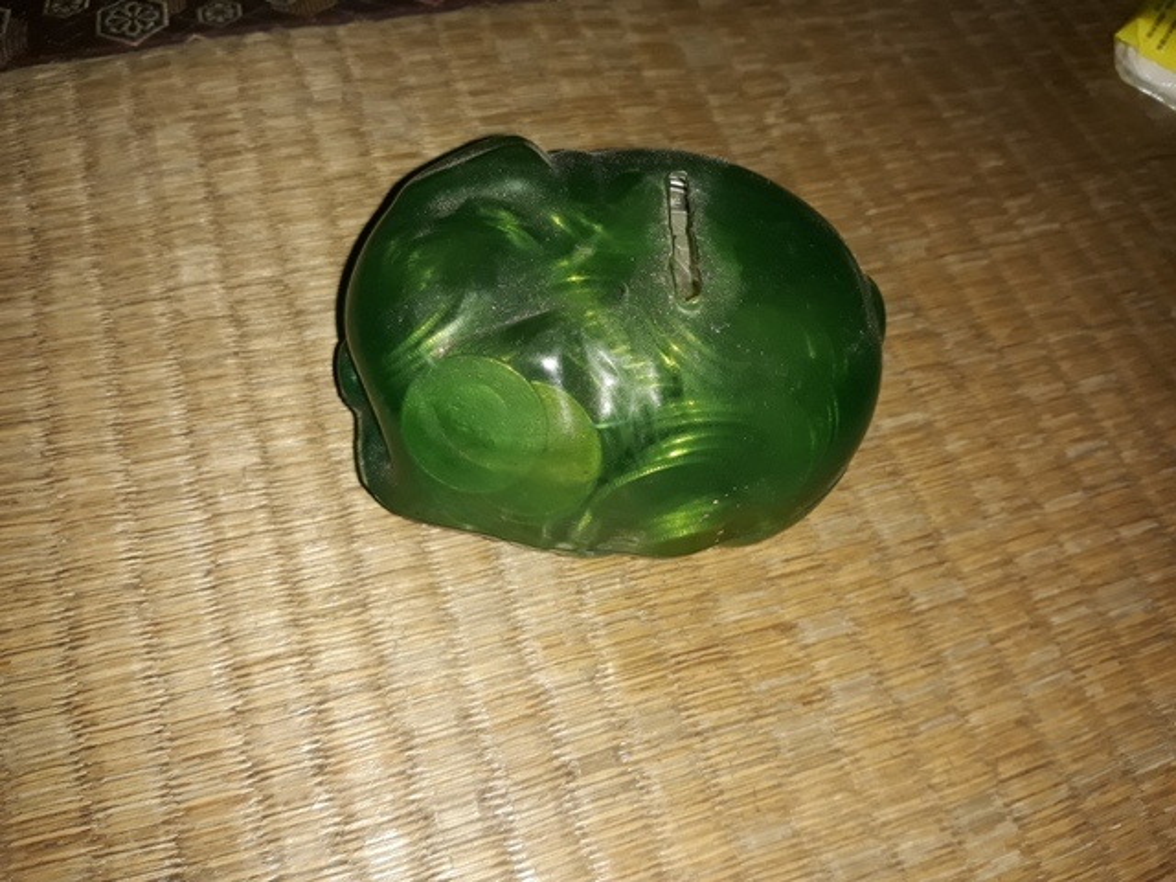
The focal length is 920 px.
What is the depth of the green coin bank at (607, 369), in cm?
19.8
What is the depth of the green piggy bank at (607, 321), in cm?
19.8
